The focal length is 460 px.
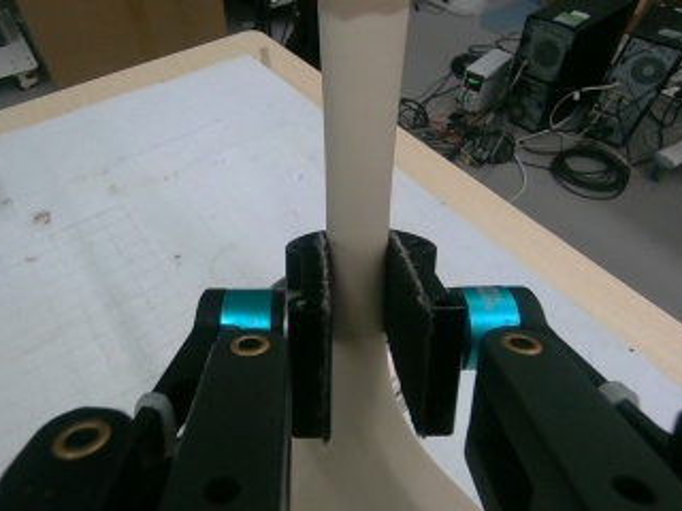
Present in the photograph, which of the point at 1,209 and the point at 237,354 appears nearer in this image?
the point at 237,354

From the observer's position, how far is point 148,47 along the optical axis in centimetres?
179.5

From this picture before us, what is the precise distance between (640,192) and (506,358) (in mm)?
1687

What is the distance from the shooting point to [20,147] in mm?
514

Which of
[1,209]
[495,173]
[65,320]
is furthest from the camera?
[495,173]

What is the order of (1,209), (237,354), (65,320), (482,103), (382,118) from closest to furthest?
(237,354), (382,118), (65,320), (1,209), (482,103)

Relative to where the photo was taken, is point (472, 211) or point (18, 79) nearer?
point (472, 211)

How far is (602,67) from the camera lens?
161.4 centimetres

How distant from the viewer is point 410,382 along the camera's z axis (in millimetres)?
87

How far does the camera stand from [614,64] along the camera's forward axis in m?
1.471

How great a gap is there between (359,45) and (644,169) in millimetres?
1779

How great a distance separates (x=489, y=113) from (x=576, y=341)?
4.788ft

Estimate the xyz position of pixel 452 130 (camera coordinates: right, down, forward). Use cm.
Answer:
(38.4, -43.2, 163.2)

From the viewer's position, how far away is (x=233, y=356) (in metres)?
0.063

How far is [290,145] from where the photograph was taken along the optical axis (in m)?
0.527

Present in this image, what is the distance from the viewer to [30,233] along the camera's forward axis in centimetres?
42.8

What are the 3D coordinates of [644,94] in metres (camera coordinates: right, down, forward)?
(0.918, -0.489, 1.464)

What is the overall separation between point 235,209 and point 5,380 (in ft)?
0.785

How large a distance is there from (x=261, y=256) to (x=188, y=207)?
103 mm

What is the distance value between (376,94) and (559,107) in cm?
172.3

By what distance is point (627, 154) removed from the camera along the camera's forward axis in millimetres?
1591

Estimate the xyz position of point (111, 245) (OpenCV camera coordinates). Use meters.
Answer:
(-0.216, -0.009, 0.421)

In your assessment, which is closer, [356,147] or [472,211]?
[356,147]
